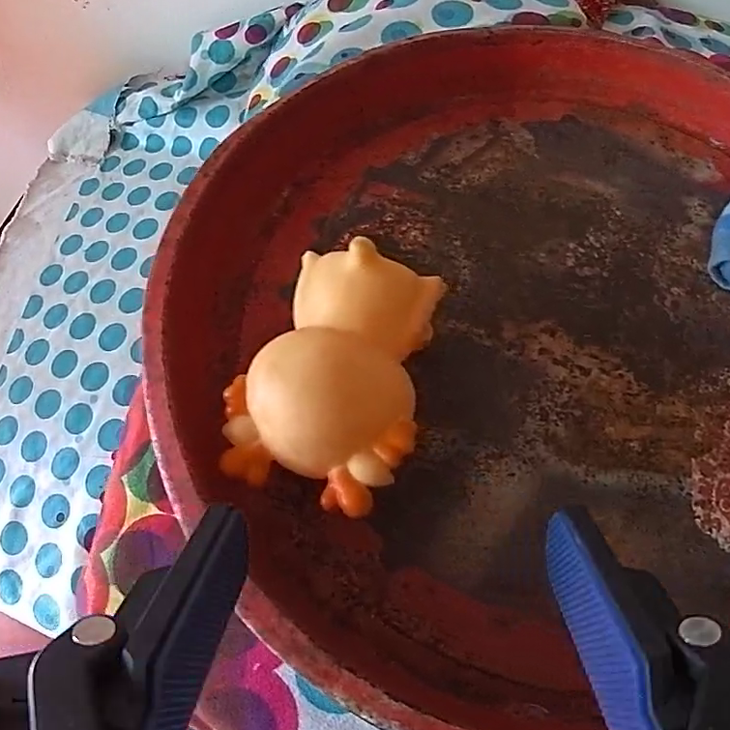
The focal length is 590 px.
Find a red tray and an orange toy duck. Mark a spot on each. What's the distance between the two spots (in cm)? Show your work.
Red tray: pixel (552, 171), depth ≈ 26.4 cm
Orange toy duck: pixel (321, 402), depth ≈ 16.1 cm
Offset in the image plane ≈ 13.7 cm
Depth offset = 26.4 - 16.1 = 10.3 cm
Distance = √(offset in the image plane² + depth offset²) = √(13.7² + 10.3²) = 17.1 cm
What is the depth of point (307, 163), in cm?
26.5
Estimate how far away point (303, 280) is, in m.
0.19
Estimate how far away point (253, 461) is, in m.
0.16
